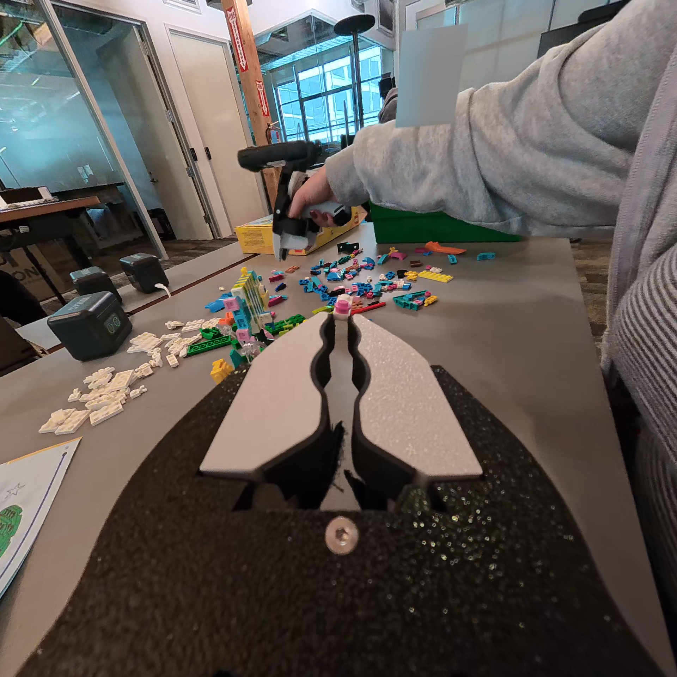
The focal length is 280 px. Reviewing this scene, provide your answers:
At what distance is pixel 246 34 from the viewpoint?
2836 mm

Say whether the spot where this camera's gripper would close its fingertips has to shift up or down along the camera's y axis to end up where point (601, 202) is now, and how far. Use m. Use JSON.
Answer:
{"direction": "up", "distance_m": 0.121}

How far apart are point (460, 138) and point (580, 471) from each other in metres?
0.339

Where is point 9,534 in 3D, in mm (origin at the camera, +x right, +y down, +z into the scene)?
(-203, 121, 175)

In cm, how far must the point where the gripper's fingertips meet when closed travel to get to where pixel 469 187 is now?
29.9

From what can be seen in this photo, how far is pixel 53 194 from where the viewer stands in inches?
110.98

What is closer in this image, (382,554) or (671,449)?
(382,554)

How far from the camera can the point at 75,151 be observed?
2924 mm

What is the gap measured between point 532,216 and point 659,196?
0.169m

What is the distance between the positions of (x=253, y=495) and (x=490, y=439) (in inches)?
2.27

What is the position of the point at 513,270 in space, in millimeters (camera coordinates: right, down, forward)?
(246, -96, 400)

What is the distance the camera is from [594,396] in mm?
203

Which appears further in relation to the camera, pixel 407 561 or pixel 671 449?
pixel 671 449

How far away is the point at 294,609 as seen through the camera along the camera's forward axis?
4.1 cm

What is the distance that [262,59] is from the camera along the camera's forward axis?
15.385 feet

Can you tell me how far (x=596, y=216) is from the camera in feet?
0.970

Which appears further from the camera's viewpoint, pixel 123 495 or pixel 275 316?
pixel 275 316

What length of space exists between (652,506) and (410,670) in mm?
192

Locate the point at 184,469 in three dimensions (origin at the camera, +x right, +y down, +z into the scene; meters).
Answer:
(-0.034, 0.029, 0.063)

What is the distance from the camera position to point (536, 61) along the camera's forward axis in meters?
0.273

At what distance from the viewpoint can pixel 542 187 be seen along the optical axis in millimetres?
299

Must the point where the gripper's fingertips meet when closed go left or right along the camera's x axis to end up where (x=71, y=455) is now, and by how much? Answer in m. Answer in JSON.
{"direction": "left", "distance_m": 0.209}

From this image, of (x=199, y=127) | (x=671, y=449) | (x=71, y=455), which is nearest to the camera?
(x=671, y=449)

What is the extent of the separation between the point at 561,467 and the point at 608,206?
0.266 m

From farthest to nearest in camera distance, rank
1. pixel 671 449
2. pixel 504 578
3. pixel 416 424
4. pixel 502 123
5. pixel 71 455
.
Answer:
pixel 502 123
pixel 71 455
pixel 671 449
pixel 416 424
pixel 504 578

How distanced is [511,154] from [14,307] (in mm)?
2110

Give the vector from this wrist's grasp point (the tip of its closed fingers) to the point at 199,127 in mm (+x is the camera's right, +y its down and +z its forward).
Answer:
(-1918, -2903, 3782)
